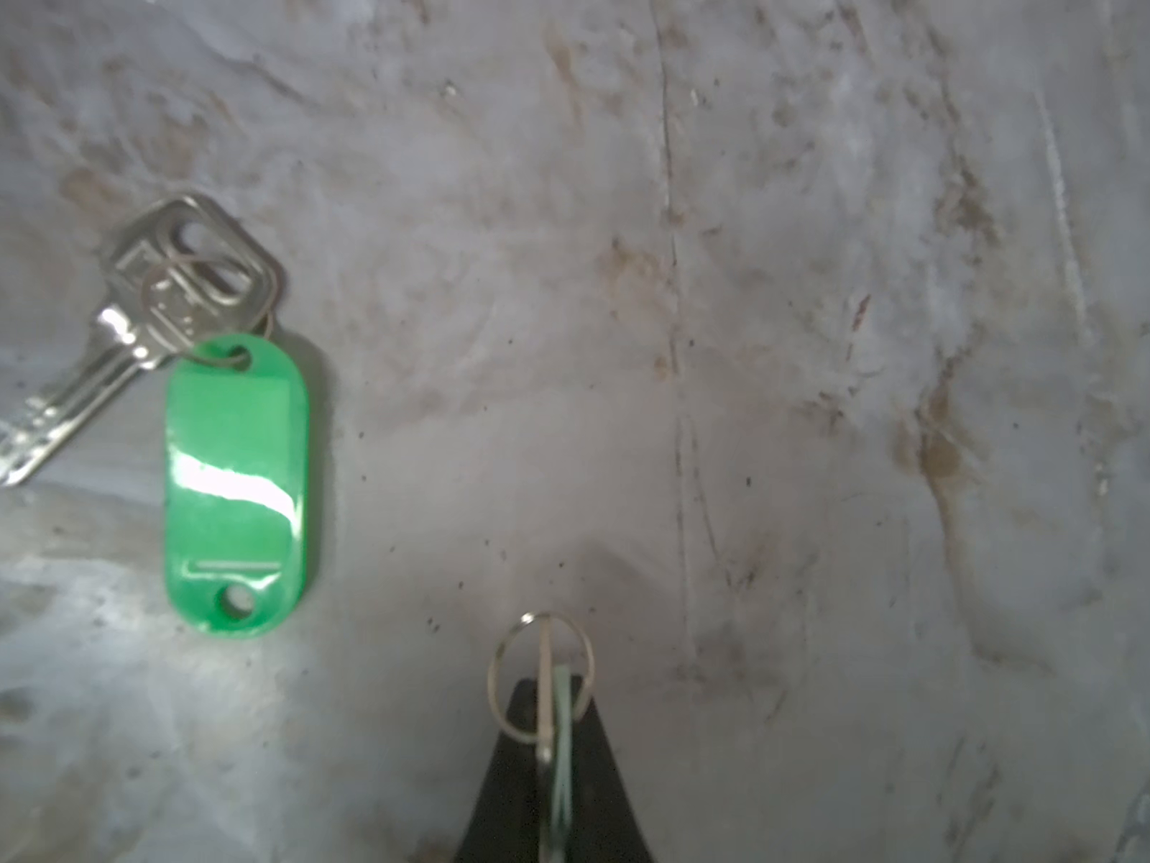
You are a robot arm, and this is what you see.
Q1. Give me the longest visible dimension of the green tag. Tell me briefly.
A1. close to 4.9 cm

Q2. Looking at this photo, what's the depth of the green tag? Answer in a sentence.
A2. I'd estimate 8.2 cm.

